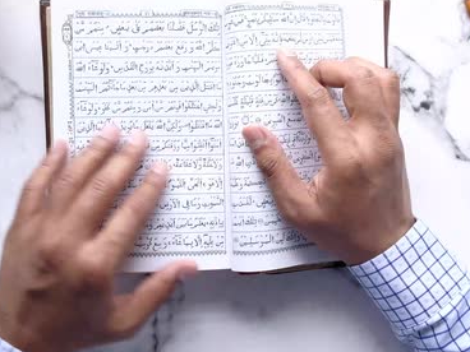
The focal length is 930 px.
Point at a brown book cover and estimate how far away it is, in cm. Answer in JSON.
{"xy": [47, 96], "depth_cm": 75.5}
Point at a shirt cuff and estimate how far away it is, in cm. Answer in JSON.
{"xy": [411, 279], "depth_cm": 73.6}
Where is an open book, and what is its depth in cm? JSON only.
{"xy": [202, 105], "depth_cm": 76.0}
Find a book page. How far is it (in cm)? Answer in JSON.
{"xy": [280, 112], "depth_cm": 75.0}
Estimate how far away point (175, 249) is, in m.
0.754
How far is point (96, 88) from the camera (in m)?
0.754
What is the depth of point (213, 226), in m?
0.758
